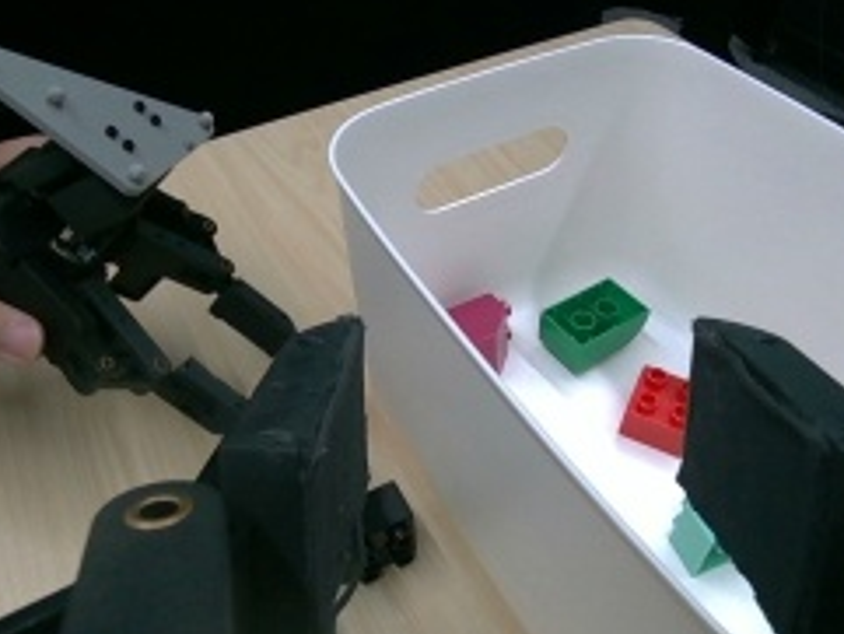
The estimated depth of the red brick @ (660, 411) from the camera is 0.36 m.
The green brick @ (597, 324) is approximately 0.04 m in width.
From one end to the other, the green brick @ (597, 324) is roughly 0.05 m.
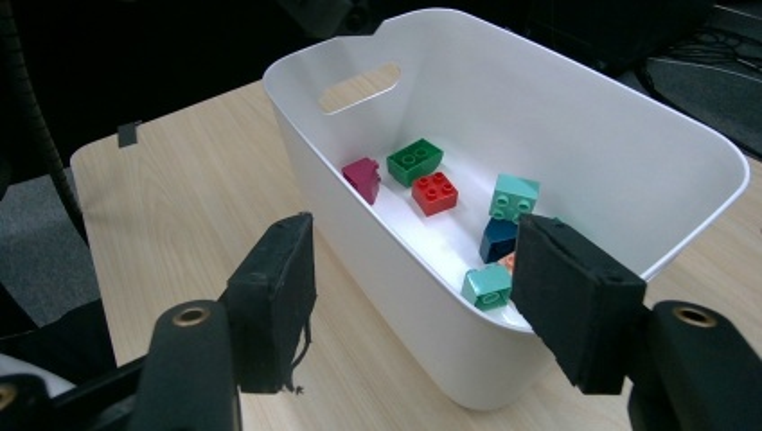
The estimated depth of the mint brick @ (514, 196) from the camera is 0.29 m.
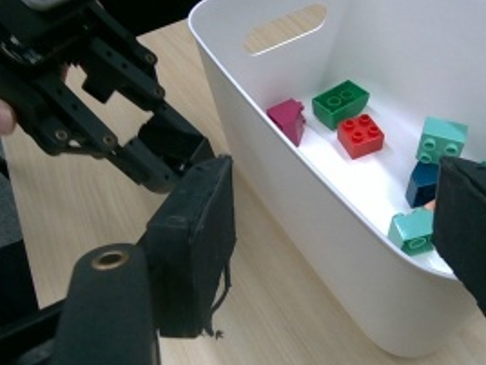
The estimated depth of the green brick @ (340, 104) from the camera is 0.38 m.
